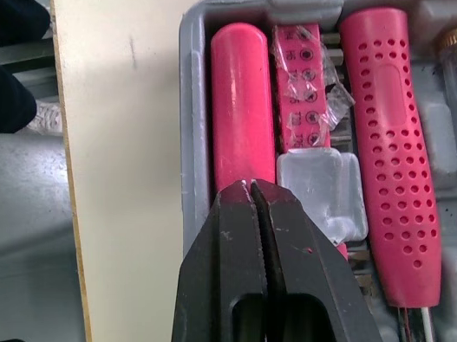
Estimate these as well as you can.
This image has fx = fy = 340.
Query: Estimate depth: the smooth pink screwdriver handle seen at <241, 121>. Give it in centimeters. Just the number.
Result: 10
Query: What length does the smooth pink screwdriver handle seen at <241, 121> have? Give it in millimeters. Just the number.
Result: 50
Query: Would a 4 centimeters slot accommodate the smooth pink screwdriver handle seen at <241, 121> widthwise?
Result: yes
